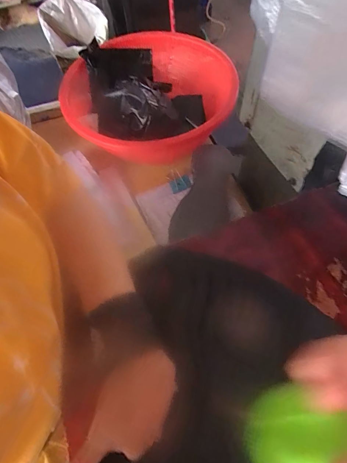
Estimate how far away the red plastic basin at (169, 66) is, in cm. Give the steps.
Endpoints: (59, 95), (238, 95)
True size ≈ 42.8 cm
Size in pixels = 238 - 59 = 179 px
Focal length ≈ 280 px
Depth = focal length · true size / size in pixels = 280 · 42.8 / 179 = 66.9 cm
